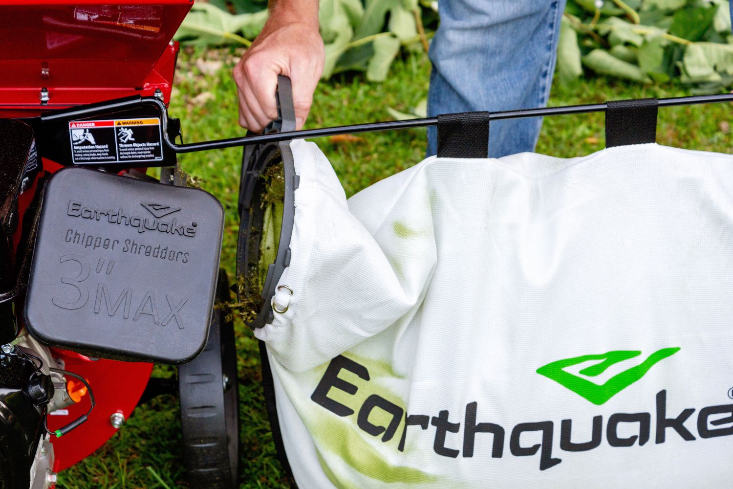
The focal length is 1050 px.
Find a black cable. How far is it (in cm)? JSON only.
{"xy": [81, 417], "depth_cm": 112.9}
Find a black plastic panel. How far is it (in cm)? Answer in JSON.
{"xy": [124, 267], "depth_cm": 100.8}
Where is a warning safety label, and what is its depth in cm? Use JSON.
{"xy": [116, 141], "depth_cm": 111.0}
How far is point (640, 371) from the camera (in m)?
1.125
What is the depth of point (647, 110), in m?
1.134
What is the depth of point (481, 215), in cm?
114.4
